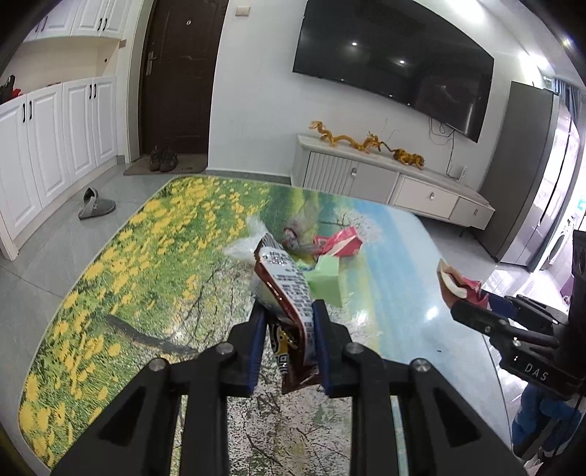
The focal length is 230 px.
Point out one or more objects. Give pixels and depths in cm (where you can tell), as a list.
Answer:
- brown snack wrapper (289, 293): 10.3 cm
- slipper (95, 203)

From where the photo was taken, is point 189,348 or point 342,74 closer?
point 189,348

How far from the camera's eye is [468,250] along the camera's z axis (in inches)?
55.62

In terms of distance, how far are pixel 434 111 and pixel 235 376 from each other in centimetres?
180.2

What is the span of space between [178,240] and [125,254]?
8.3 centimetres

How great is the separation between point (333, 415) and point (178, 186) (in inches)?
18.30

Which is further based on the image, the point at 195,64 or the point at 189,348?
the point at 195,64

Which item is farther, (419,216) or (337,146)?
(419,216)

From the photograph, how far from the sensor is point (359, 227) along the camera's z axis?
39.2cm

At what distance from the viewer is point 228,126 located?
1291mm

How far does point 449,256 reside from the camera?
4.195ft

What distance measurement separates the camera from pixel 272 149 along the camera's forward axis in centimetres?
140.7

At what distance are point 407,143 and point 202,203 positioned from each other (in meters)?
1.566

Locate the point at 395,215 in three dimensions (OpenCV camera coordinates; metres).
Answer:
(0.235, -0.070, 0.462)

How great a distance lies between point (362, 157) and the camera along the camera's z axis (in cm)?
115.7

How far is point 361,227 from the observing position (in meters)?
0.396

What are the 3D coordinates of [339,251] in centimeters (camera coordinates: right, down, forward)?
(6.7, 0.6, 30.0)

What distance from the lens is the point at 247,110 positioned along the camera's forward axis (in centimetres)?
123.1
